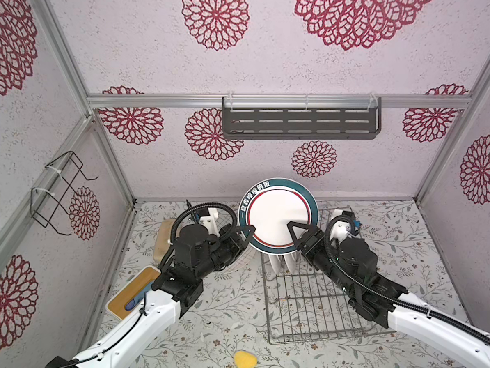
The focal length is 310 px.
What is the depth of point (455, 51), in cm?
85.5
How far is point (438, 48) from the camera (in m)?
0.85
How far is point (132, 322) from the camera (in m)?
0.50
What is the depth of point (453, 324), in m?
0.49
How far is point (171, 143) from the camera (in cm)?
107.7
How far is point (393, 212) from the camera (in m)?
1.21
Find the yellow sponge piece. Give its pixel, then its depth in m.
(245, 361), 0.828 m
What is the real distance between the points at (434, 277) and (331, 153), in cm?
55.3
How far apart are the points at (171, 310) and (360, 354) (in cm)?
57.6
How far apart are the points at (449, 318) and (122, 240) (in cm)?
105.9
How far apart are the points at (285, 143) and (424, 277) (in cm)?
65.5
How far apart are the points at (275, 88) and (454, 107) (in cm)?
57.9
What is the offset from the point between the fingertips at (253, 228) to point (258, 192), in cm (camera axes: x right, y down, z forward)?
1.4, -9.1, 1.3
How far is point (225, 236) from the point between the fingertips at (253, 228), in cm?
10.7
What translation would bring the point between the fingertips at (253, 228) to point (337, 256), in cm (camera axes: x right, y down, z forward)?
16.7, 5.4, -19.1
